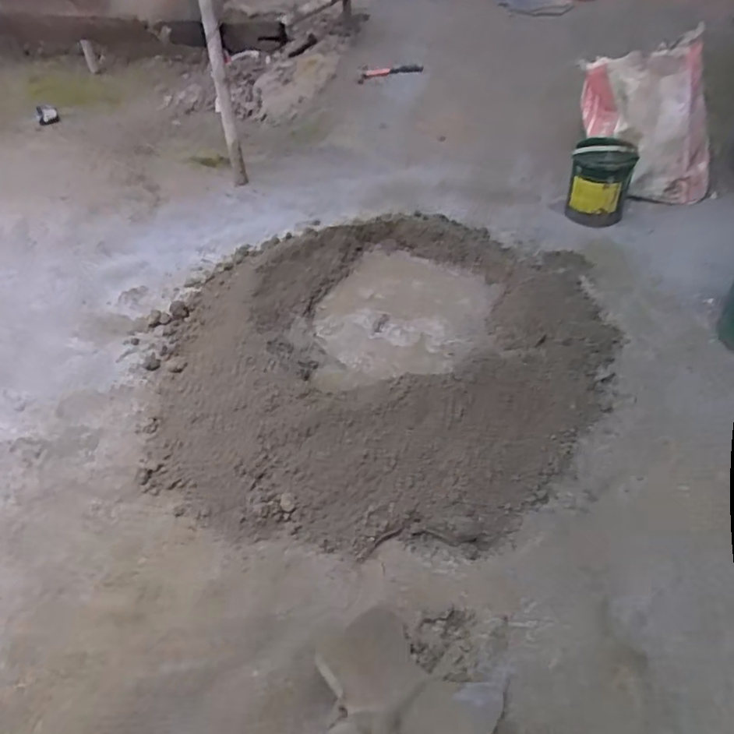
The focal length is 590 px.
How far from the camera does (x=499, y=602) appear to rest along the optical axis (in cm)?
90.3

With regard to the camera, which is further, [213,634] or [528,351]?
[528,351]

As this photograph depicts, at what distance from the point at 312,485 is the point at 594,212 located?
1.05 m

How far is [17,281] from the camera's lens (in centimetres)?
167.3

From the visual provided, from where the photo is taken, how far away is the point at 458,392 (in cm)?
105.6

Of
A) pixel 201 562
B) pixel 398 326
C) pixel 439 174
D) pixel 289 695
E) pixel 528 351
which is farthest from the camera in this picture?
pixel 439 174

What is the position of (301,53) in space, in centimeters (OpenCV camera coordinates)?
(-27.2, -129.6, 244.1)

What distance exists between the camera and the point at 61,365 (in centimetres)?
140.9

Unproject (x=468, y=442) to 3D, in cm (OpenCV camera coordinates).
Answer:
(17.8, 13.3, 103.3)

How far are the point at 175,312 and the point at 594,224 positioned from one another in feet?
3.63

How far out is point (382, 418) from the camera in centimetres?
104.5

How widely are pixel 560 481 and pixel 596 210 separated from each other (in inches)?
32.25

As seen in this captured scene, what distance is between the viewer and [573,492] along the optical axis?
40.52 inches

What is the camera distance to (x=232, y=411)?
1.15 meters

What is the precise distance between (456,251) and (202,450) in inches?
29.55

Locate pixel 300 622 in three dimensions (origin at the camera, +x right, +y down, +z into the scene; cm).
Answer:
(-10.1, 38.7, 89.3)

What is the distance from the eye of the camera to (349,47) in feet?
7.82

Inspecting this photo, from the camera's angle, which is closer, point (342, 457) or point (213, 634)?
point (213, 634)

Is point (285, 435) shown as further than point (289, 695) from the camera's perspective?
Yes

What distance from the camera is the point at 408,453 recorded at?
3.359ft

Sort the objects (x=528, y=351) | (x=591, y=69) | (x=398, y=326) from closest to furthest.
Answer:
(x=528, y=351)
(x=398, y=326)
(x=591, y=69)

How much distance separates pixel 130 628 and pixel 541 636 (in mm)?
616

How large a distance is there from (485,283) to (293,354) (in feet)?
1.58
